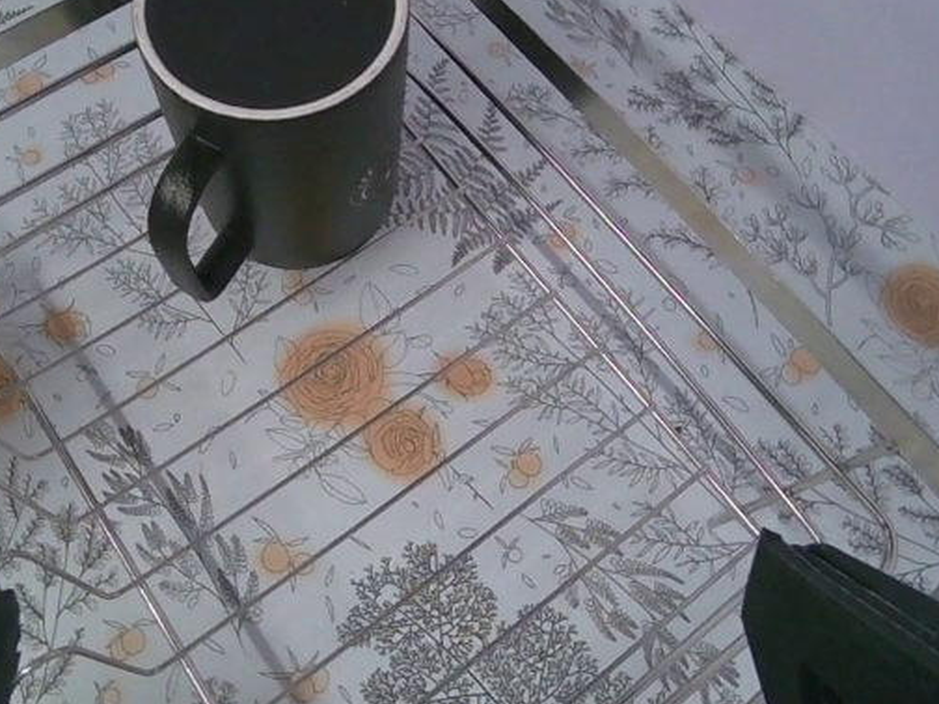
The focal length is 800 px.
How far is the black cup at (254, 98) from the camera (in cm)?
24.2
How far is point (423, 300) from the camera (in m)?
0.35
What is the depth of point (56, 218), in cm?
36.3
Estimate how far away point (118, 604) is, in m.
0.30
